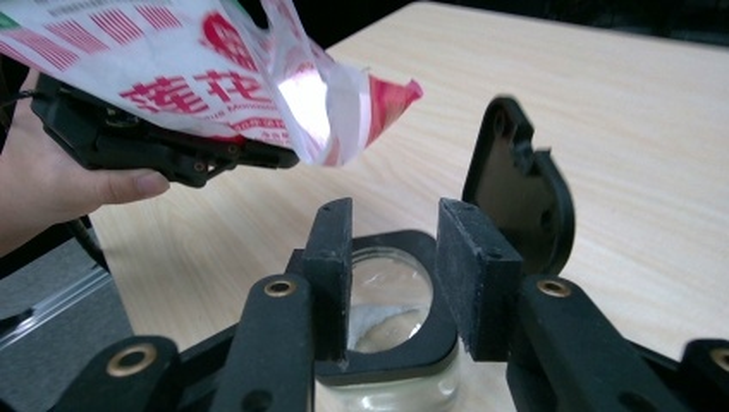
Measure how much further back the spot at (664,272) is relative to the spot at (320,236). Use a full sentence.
The depth offset of the spot at (664,272) relative to the spot at (320,236) is 155 millimeters.

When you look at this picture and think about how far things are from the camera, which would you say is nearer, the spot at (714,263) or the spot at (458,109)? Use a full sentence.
Comparing the spot at (714,263) with the spot at (458,109), the nearer to the camera is the spot at (714,263).

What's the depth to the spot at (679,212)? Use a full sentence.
In this image, the depth of the spot at (679,212) is roughly 269 millimeters.

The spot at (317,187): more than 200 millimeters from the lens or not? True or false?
True.

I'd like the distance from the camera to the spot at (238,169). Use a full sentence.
By my estimate, the spot at (238,169) is 417 millimeters from the camera.

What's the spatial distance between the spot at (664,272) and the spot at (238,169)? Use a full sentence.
From the spot at (664,272) to the spot at (238,169) it is 388 millimeters.

